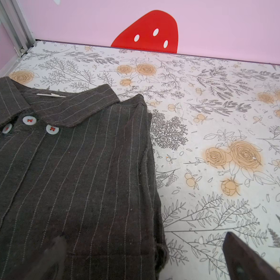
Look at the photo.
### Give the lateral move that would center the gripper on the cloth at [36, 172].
9.3 cm to the left or so.

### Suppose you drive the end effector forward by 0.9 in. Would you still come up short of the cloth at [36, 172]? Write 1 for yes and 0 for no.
1

